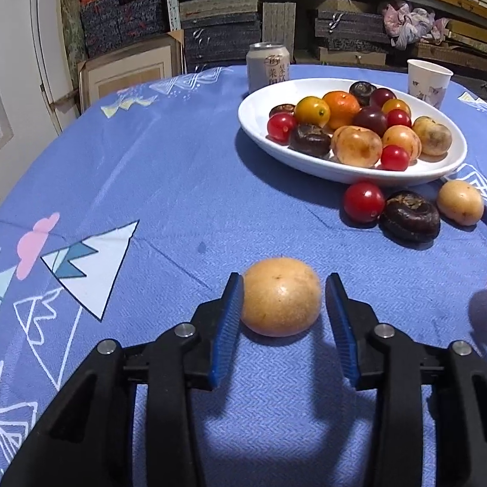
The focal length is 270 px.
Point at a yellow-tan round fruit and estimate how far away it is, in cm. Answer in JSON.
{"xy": [280, 296], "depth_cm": 11.8}
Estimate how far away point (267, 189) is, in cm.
22.2
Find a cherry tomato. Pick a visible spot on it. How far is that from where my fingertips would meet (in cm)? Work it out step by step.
Where the fingertips would meet: at (282, 284), depth ≈ 13.1 cm
Cherry tomato: at (364, 202), depth ≈ 17.7 cm
Forward = object depth - fingertip depth = 17.7 - 13.1 = 4.6 cm
Right of the fingertips ≈ 5.6 cm
Down from the fingertips ≈ -4.4 cm
Total distance = √(forward² + right² + down²) = √(4.6² + 5.6² + (-4.4)²) = 8.5 cm
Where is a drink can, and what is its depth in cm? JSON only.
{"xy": [268, 66], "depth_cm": 33.0}
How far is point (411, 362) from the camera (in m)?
0.06
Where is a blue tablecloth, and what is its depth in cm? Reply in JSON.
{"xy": [149, 173], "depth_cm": 24.6}
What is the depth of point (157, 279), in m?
0.16
